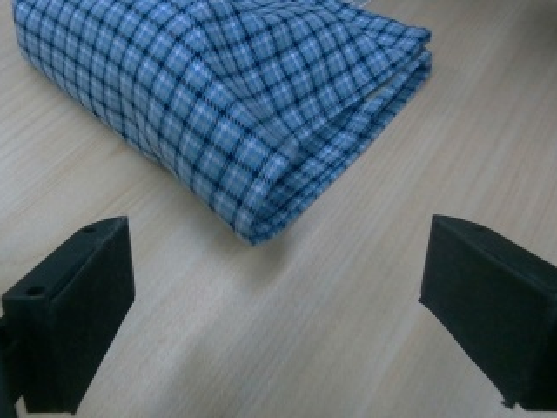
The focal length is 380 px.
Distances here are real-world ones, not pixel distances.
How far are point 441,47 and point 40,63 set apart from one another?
0.730 feet

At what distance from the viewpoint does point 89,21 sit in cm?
15.7

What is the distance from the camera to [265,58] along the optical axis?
0.527 ft

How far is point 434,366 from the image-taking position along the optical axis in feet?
0.446

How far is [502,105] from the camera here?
205mm

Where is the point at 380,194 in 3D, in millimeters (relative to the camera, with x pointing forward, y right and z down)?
(173, 45, -7)

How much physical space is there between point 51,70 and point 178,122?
99mm

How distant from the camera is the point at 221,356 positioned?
134mm

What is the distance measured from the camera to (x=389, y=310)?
0.146 metres

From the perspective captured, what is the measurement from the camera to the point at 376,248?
159mm

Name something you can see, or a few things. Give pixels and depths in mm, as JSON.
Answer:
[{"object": "cloth", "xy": [228, 96], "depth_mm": 131}]

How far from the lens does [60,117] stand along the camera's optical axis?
18.9cm

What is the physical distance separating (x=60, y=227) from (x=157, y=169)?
0.162 feet

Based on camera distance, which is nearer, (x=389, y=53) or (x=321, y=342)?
(x=321, y=342)

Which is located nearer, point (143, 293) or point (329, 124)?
point (143, 293)

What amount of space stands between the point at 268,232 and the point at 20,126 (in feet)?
0.473

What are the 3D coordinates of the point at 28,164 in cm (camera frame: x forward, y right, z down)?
(17.3, -12.1, -2.2)

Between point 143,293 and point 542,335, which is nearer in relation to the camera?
point 542,335
